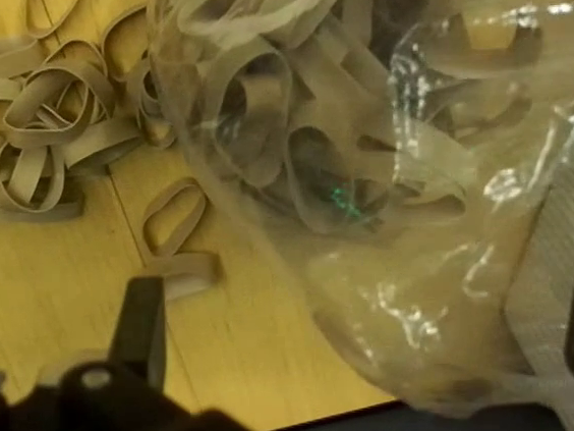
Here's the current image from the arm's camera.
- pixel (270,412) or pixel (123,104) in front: pixel (123,104)
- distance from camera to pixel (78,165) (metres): 0.395
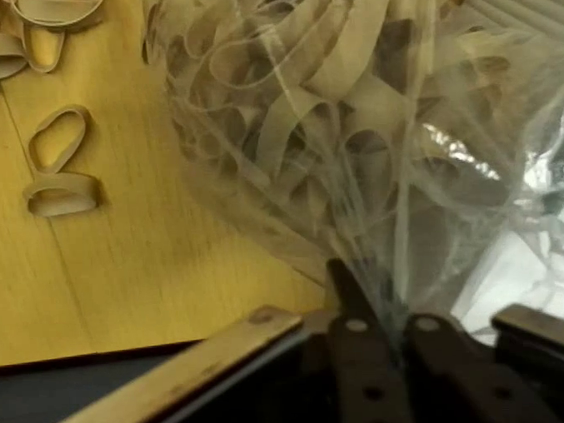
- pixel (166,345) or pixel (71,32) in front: pixel (71,32)
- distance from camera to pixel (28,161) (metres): 0.405
